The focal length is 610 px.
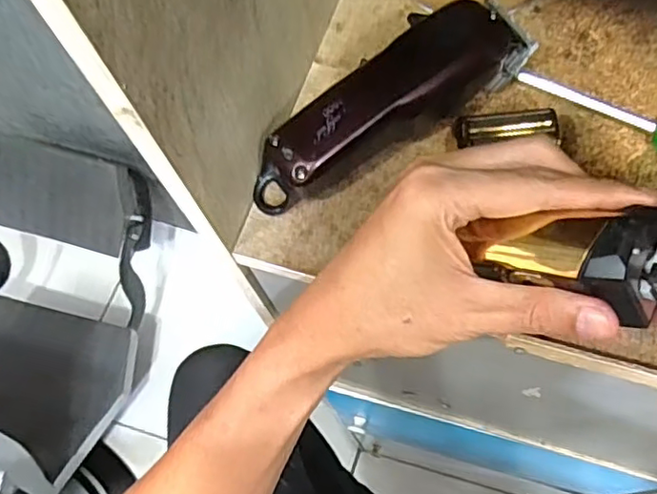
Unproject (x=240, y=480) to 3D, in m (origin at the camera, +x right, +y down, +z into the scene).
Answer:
(-0.046, 0.124, 0.317)

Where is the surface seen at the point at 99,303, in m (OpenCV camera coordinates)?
(-0.496, 0.136, 1.433)

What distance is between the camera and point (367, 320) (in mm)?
270

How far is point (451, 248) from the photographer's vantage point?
0.849 feet

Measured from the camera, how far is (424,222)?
0.256 metres

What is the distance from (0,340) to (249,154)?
1015 mm

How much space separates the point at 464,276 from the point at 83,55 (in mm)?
160

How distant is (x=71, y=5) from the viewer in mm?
203

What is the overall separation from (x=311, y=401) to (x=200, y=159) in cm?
12.5

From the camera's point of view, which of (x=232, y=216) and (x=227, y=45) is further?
(x=232, y=216)

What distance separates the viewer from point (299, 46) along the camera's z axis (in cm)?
37.7

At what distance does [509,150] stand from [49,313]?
1.088m

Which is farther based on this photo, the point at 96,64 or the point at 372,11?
the point at 372,11

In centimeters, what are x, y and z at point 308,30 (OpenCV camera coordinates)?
(-0.8, -12.2, 38.3)

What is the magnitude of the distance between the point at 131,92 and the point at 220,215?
4.01 inches

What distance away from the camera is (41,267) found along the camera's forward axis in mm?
1419

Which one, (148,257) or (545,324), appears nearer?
(545,324)

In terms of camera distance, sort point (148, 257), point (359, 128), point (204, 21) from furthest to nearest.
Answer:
point (148, 257) > point (359, 128) > point (204, 21)

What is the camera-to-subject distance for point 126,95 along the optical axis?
0.238 m

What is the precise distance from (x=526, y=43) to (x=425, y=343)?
0.200m

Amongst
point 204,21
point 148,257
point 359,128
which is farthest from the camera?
point 148,257

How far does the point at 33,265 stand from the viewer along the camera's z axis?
1418 mm

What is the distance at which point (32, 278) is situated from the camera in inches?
55.32
